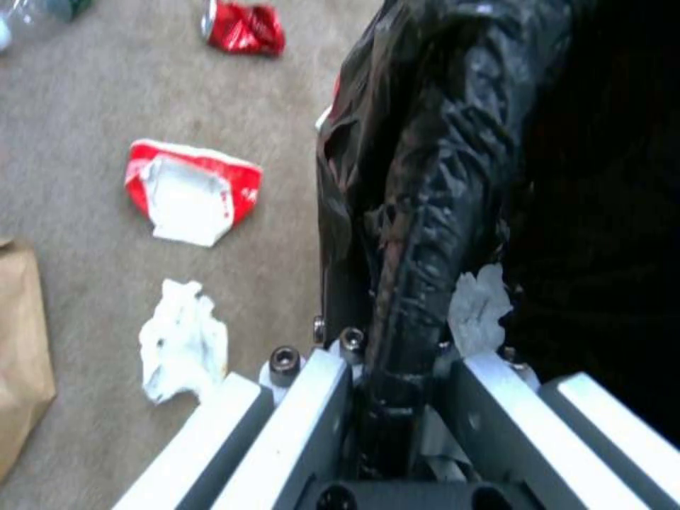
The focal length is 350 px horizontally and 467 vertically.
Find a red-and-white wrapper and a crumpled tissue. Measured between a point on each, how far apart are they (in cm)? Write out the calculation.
Red-and-white wrapper: pixel (190, 193), depth ≈ 41.1 cm
Crumpled tissue: pixel (183, 342), depth ≈ 37.0 cm
Gap in the image plane ≈ 12.6 cm
Depth gap = 41.1 - 37.0 = 4.1 cm
Straight-line distance = √(gap in the image plane² + depth gap²) = √(12.6² + 4.1²) = 13.3 cm
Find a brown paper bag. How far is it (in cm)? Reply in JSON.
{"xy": [21, 340], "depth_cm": 31.1}
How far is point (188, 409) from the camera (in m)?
0.359
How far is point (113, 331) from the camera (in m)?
0.362
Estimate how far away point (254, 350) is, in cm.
40.5
